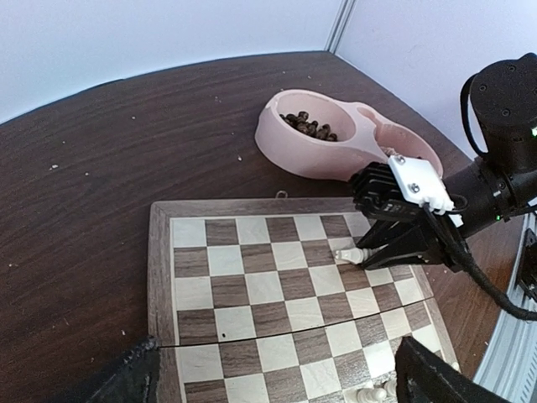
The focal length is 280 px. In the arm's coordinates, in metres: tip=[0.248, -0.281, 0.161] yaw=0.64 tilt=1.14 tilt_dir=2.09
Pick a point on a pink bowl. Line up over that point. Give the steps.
Pink bowl: pixel (364, 130)
Where the gripper would land: (239, 382)
Offset right in the image ≈ 0.152 m
Offset up in the image ≈ 0.323 m
Image right, in the arm's axes = (cos(yaw), sin(yaw)) = (cos(0.64), sin(0.64)) = (0.802, 0.597)
Image up, in the arm's axes = (-sin(yaw), cos(yaw)) = (-0.597, 0.802)
Move = offset right × image right + offset up × image up = 0.152 × (0.802, 0.597) + 0.323 × (-0.597, 0.802) = (-0.071, 0.350) m
Target = tip + move = (0.248, -0.281) + (-0.071, 0.350) = (0.177, 0.069) m
Distance to move = √((-0.071)² + 0.350²) = 0.357 m
Lined up already (within 0.02 m)? 0.357 ≥ 0.02, so no
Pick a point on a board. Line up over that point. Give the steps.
Board: pixel (263, 319)
Where the gripper would land: (239, 382)
Offset right in the image ≈ 0.018 m
Offset up in the image ≈ 0.054 m
Image right, in the arm's axes = (cos(yaw), sin(yaw)) = (cos(0.64), sin(0.64)) = (0.802, 0.597)
Image up, in the arm's axes = (-sin(yaw), cos(yaw)) = (-0.597, 0.802)
Move = offset right × image right + offset up × image up = 0.018 × (0.802, 0.597) + 0.054 × (-0.597, 0.802) = (-0.018, 0.054) m
Target = tip + move = (0.248, -0.281) + (-0.018, 0.054) = (0.230, -0.227) m
Distance to move = √((-0.018)² + 0.054²) = 0.057 m
Lined up already (within 0.02 m)? 0.057 ≥ 0.02, so no
